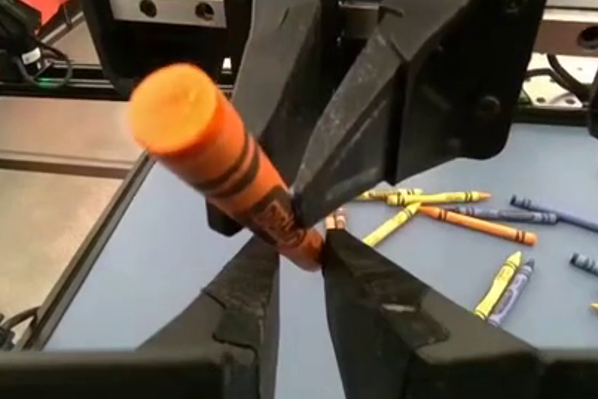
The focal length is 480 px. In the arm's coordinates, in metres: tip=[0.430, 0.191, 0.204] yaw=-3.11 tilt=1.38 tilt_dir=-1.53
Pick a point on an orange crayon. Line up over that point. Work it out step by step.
Orange crayon: pixel (188, 128)
Spot straight below the gripper: (295, 258)
Gap right in the picture ≈ -0.014 m
Gap up in the picture ≈ -0.039 m (as if seen from straight overhead; perspective puts the point's pixel above the landing spot)
Picture right, in the arm's axes = (cos(yaw), sin(yaw)) = (cos(-3.11), sin(-3.11)) = (-1.000, -0.032)
Picture up, in the arm's axes = (-sin(yaw), cos(yaw)) = (0.032, -1.000)
Move = gap right · picture right + gap up · picture up = -0.014 · (-1.000, -0.032) + (-0.039) · (0.032, -1.000) = (0.013, 0.039) m
Goal = tip + move = (0.430, 0.191) + (0.013, 0.039) = (0.443, 0.230) m
Distance to move = √(0.013² + 0.039²) = 0.041 m
Lined up to begin with (within 0.02 m)? 0.041 ≥ 0.02, so no
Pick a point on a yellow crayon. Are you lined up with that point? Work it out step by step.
Yellow crayon: pixel (512, 262)
Spot straight below the gripper: (295, 258)
Gap right in the picture ≈ 0.177 m
Gap up in the picture ≈ 0.190 m
Picture right, in the arm's axes = (cos(yaw), sin(yaw)) = (cos(-3.11), sin(-3.11)) = (-1.000, -0.032)
Picture up, in the arm's axes = (-sin(yaw), cos(yaw)) = (0.032, -1.000)
Move = gap right · picture right + gap up · picture up = 0.177 · (-1.000, -0.032) + 0.190 · (0.032, -1.000) = (-0.171, -0.196) m
Goal = tip + move = (0.430, 0.191) + (-0.171, -0.196) = (0.259, -0.005) m
Distance to move = √((-0.171)² + (-0.196)²) = 0.260 m
Lined up (within 0.02 m)? 0.260 ≥ 0.02, so no
